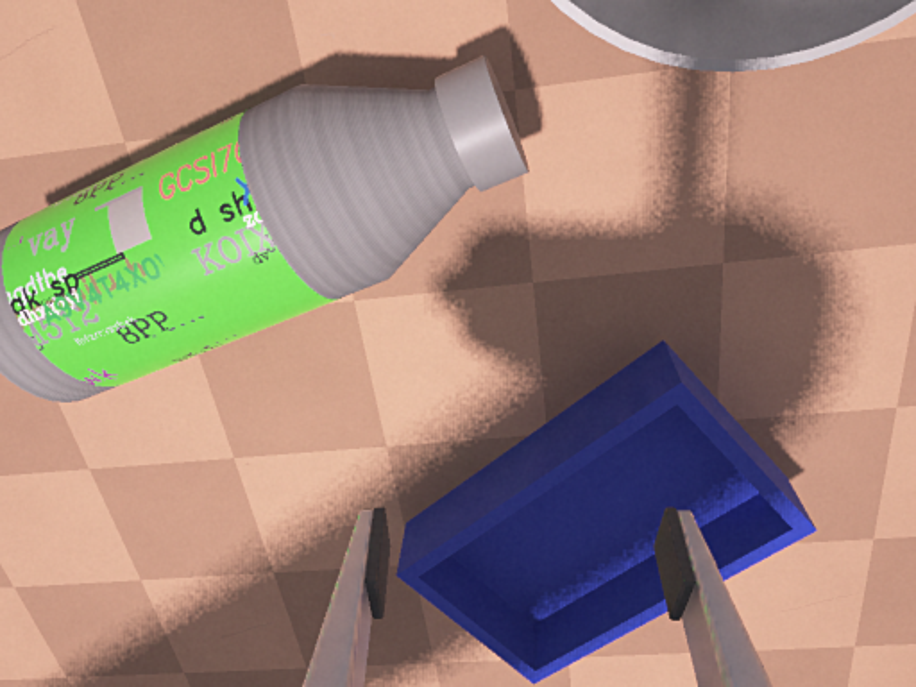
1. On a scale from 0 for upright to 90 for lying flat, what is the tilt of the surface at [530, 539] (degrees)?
90 deg
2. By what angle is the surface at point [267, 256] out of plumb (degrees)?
82 deg
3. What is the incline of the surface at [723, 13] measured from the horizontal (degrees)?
79 deg
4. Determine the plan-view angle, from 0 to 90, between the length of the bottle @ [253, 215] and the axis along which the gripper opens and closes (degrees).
23 deg
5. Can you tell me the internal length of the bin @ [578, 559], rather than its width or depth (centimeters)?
11.0 cm
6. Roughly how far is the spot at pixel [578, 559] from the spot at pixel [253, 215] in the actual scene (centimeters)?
18.1 cm
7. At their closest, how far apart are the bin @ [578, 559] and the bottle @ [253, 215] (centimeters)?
7.8 cm
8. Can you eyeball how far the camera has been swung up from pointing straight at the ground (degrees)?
28 deg
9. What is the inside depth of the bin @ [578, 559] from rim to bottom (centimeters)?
2.2 cm
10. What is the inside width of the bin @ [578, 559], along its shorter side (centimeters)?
6.4 cm
